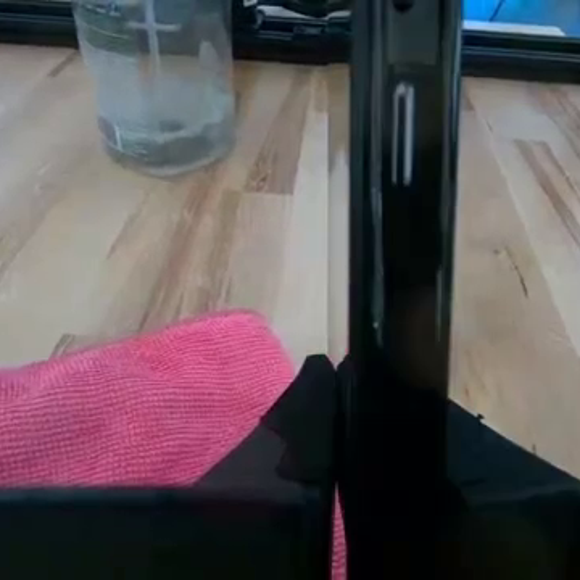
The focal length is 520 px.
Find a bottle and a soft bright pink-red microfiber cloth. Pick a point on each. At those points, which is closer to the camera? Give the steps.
Bottle: pixel (153, 42), depth ≈ 28.1 cm
Soft bright pink-red microfiber cloth: pixel (124, 413), depth ≈ 17.8 cm
Depths: 17.8 < 28.1
Closer to the camera: soft bright pink-red microfiber cloth
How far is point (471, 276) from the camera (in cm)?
27.2
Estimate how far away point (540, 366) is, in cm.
22.9
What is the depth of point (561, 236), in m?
0.30
